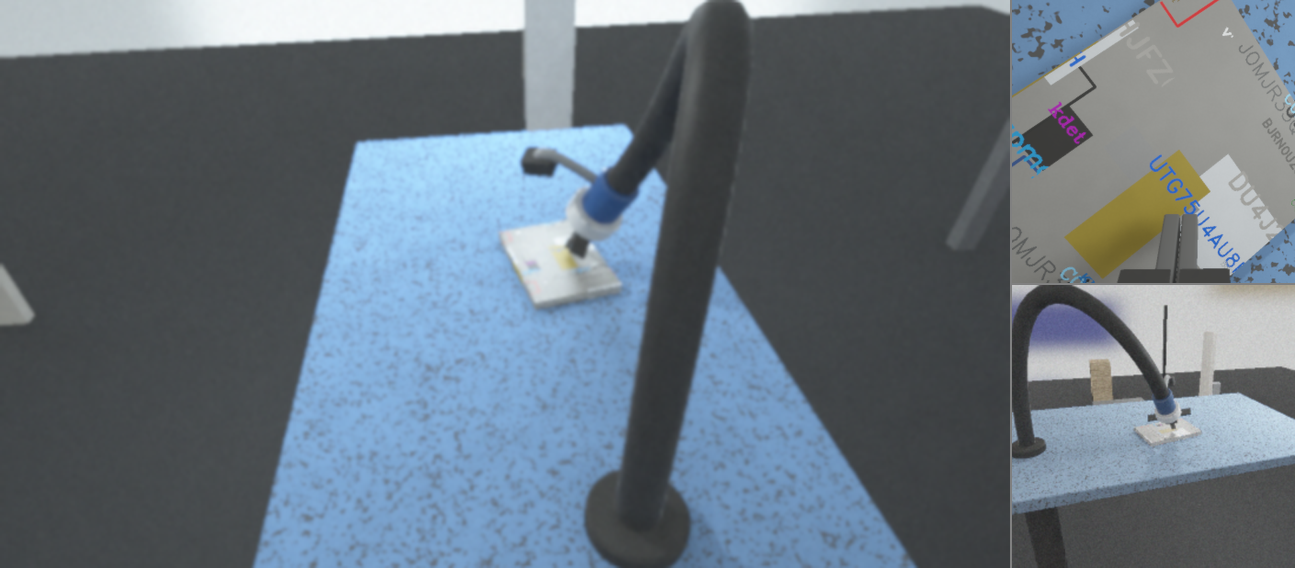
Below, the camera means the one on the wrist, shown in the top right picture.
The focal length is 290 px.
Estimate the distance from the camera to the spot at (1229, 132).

It's roughly 5.1 inches from the lens.

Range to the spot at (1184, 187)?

Around 5.1 inches.

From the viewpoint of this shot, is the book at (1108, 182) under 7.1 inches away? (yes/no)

yes

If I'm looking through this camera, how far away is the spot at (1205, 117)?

The depth is 5.1 inches.

